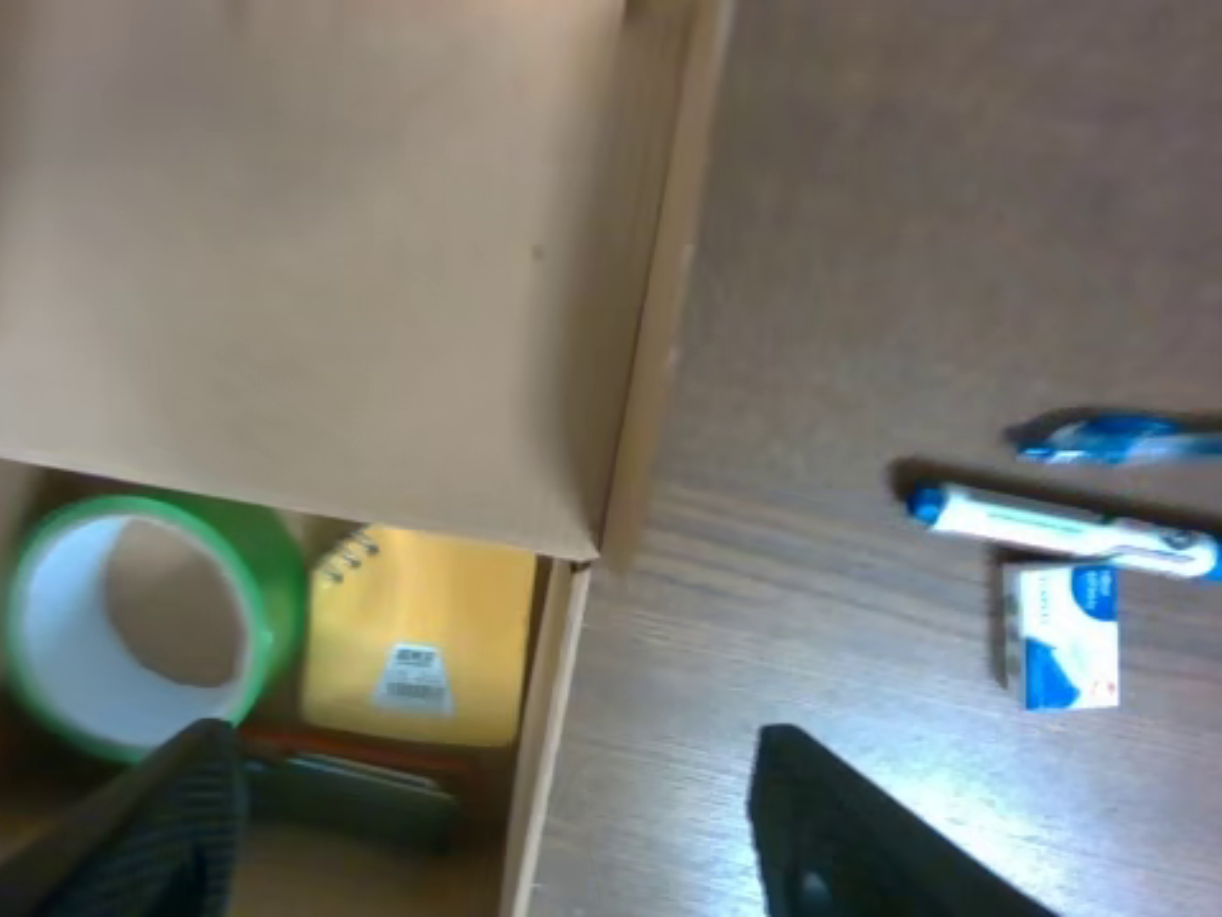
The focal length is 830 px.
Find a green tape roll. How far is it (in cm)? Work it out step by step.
Location: (118, 709)
Endpoints: (5, 606), (295, 647)
Apparent span = sqrt((295 - 5)**2 + (647 - 606)**2) = 293 px
True span ~ 9.4 cm
Distance from the camera = focal length * true span / apparent span = 830 * 9.4 / 293 = 26.6 cm
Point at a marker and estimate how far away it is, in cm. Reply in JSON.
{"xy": [1006, 520], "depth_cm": 28.0}
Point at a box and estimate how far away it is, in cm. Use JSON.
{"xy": [248, 250], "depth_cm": 20.2}
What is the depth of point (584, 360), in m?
0.20
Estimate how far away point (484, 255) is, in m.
0.20
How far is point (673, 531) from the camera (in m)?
0.30
